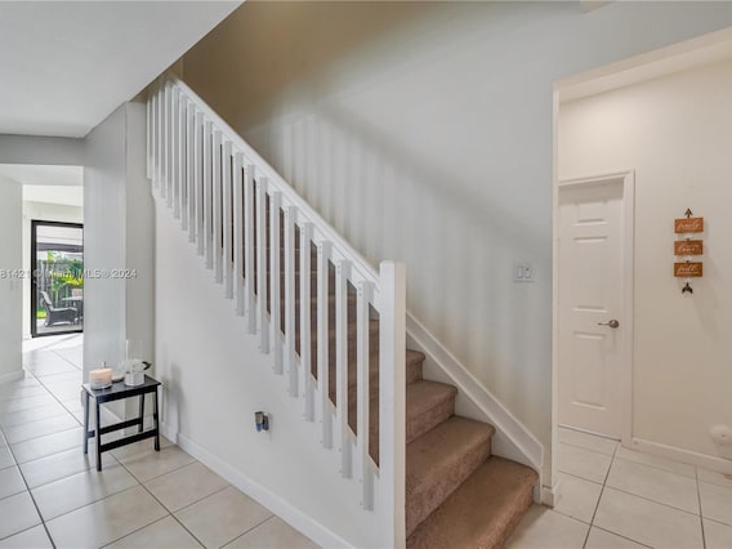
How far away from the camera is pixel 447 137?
2.54 meters

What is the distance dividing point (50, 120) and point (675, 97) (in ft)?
16.0

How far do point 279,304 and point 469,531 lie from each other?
4.57 ft

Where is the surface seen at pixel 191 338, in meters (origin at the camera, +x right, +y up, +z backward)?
(-1.19, -0.44, -2.66)

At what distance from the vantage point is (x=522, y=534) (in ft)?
6.10

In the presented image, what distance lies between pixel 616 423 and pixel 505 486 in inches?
61.6

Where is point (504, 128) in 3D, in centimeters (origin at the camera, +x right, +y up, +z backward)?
(84, 89, -226)

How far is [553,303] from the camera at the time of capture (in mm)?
2089

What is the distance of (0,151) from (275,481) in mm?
3923

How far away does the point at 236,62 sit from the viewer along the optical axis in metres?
4.29

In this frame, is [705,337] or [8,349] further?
[8,349]

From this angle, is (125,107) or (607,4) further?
(125,107)

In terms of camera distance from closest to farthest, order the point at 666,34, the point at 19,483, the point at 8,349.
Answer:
the point at 666,34 < the point at 19,483 < the point at 8,349

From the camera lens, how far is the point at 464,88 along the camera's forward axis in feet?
8.01

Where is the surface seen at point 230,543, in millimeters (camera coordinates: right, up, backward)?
(-640, -1273, -1827)

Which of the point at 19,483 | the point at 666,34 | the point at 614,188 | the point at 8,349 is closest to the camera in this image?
the point at 666,34

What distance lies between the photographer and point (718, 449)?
8.06ft

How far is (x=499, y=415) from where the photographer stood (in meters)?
2.29

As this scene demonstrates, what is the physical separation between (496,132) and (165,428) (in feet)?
10.5

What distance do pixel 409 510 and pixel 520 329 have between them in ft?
3.83

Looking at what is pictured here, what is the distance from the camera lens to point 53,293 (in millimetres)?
7409

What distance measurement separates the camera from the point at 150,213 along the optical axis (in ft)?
10.2

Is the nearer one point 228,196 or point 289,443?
point 289,443
